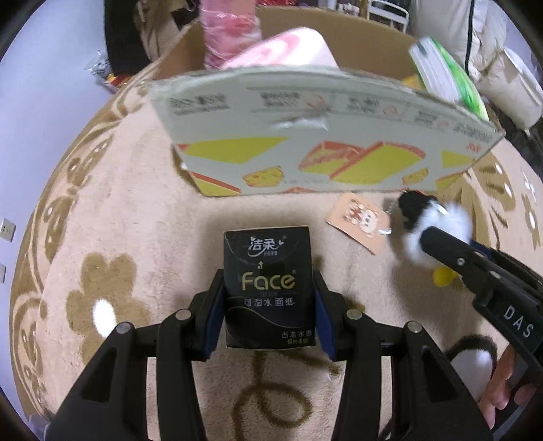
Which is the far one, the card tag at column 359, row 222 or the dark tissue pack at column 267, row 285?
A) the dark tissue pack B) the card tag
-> B
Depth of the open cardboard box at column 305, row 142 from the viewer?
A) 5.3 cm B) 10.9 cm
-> B
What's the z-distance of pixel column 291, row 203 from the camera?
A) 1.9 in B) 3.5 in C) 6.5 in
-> C
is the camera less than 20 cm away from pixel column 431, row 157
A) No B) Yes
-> B
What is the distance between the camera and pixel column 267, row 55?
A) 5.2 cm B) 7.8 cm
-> B
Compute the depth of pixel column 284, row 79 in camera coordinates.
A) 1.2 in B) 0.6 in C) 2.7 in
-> C
